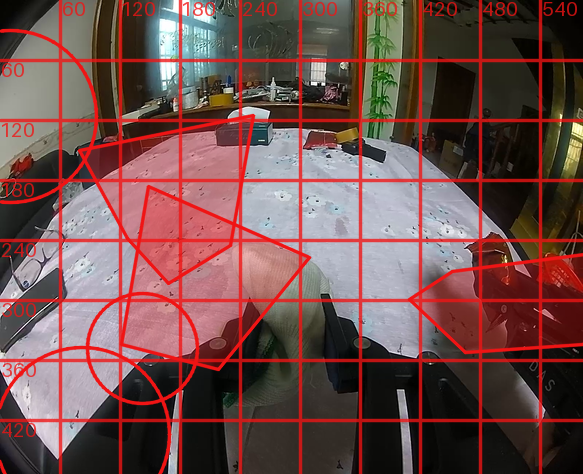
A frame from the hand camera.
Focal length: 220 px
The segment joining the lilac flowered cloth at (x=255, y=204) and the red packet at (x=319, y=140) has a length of 0.356m.
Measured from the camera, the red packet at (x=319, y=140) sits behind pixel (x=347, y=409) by 0.443m.
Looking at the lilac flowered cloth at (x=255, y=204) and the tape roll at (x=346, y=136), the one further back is the tape roll.
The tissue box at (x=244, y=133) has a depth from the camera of 0.530m.
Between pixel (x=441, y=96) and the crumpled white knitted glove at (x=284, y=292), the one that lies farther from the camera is pixel (x=441, y=96).
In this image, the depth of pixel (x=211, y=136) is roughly 0.658m.
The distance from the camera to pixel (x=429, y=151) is 3.474m.
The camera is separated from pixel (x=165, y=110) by 0.850m.
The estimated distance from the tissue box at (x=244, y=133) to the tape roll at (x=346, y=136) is 0.277m.
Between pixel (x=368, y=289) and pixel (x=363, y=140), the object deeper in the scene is pixel (x=363, y=140).
